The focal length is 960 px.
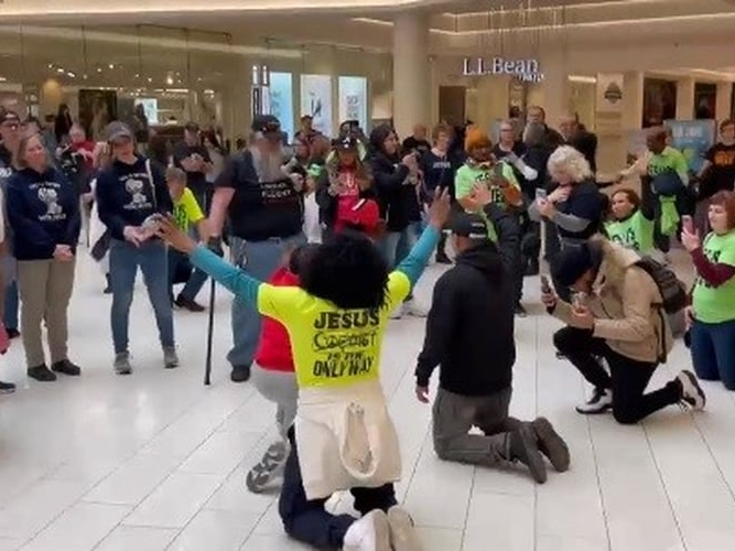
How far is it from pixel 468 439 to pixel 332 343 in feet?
4.30

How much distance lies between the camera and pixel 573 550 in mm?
3529

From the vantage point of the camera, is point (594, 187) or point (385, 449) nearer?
point (385, 449)

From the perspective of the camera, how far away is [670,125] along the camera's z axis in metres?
14.0

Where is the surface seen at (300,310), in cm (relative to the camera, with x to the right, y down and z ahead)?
(-23, 12, 321)

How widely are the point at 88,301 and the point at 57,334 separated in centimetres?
252

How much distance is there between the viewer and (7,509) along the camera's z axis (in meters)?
3.90

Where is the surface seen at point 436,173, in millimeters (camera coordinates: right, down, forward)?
(680, -998, 9367)

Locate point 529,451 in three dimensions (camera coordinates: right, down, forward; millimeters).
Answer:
(702, 761, 4144)

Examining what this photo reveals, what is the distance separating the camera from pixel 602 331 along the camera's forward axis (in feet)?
15.6

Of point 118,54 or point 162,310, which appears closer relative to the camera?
point 162,310

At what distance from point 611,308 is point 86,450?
106 inches

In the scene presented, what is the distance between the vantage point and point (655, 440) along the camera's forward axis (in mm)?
4730

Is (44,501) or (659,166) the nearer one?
(44,501)

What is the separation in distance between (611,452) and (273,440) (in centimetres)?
163

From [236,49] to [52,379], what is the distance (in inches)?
560

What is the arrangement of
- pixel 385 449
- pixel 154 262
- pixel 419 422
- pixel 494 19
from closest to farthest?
pixel 385 449 → pixel 419 422 → pixel 154 262 → pixel 494 19

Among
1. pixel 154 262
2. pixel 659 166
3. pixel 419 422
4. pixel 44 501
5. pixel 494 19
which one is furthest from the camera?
pixel 494 19

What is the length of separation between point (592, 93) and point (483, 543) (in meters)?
21.4

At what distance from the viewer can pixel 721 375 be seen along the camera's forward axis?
224 inches

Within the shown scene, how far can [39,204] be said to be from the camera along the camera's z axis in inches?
220

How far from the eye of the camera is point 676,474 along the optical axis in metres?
4.28

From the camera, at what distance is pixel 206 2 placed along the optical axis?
1388 cm
